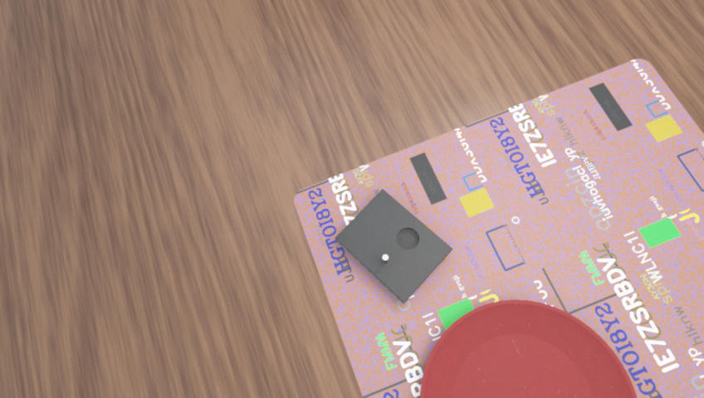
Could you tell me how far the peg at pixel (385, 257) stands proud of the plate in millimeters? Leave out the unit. 17
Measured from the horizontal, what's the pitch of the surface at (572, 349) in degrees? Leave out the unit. 21
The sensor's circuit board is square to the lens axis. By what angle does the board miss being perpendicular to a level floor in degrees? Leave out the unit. 72
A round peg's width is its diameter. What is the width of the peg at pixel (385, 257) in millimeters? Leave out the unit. 5
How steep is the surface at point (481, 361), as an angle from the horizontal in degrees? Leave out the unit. 0
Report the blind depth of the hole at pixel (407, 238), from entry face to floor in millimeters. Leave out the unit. 5
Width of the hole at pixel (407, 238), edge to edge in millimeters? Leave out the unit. 19
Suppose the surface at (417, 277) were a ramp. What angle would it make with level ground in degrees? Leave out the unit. 0
